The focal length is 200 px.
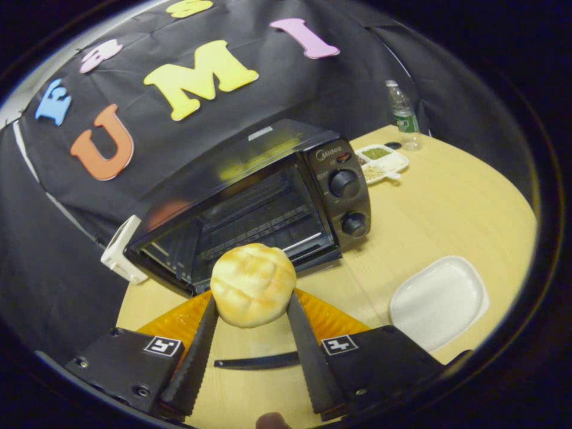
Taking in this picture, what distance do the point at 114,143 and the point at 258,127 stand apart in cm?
54.8

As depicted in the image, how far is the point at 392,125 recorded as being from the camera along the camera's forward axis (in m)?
0.655

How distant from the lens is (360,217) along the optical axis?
0.836ft

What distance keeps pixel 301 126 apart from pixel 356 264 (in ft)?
0.851

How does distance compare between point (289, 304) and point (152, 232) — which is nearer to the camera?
point (289, 304)

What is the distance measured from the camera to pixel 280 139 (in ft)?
0.841

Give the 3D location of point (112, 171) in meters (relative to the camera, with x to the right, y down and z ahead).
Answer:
(-0.644, -0.197, 0.485)

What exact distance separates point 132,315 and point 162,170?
1.866ft

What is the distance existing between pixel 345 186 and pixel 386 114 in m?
0.725

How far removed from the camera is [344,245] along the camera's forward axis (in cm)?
29.1

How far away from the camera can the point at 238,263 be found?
0.133 meters

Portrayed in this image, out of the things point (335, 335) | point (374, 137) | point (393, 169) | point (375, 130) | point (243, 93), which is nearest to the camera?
point (335, 335)

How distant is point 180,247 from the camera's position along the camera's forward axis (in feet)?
0.934

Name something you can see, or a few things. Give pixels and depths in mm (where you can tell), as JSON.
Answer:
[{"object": "electric oven", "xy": [249, 208]}, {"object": "empty white plate", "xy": [437, 301]}, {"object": "round golden bun", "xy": [252, 285], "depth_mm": 121}, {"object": "wooden bench", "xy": [464, 202]}, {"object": "plastic bottle", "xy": [403, 114]}]

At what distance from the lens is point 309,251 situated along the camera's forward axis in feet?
0.968

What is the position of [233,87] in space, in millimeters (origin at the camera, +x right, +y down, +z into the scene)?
(-149, -491, 495)

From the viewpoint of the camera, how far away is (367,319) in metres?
0.200

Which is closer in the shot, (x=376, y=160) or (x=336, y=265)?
(x=336, y=265)
